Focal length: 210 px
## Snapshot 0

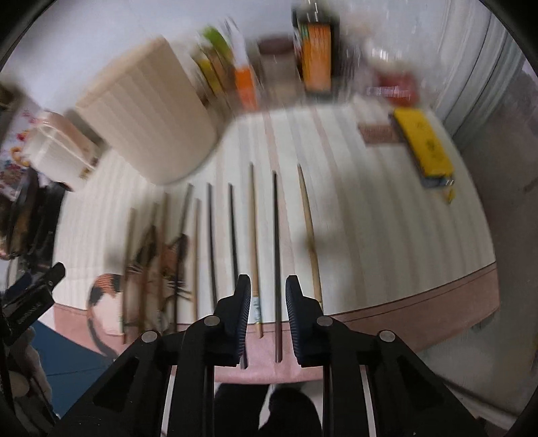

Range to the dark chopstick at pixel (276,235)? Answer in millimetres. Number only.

254

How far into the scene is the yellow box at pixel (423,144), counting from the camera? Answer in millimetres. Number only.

241

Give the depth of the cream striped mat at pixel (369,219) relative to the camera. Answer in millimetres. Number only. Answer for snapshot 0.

242

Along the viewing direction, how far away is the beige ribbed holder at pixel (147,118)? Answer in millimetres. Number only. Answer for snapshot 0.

178

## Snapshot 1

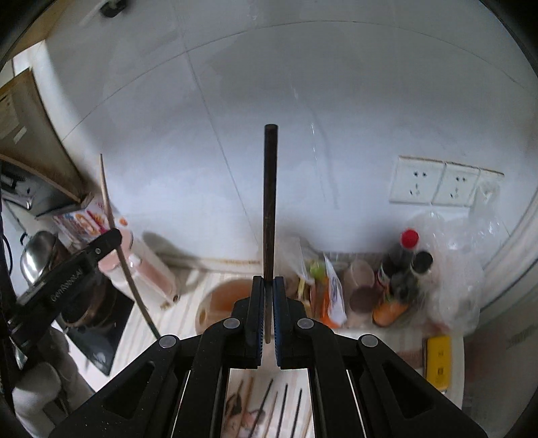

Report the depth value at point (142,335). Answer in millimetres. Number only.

465

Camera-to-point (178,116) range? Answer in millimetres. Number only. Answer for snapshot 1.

249

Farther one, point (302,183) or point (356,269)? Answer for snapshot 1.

point (356,269)

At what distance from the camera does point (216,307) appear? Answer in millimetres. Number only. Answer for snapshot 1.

306

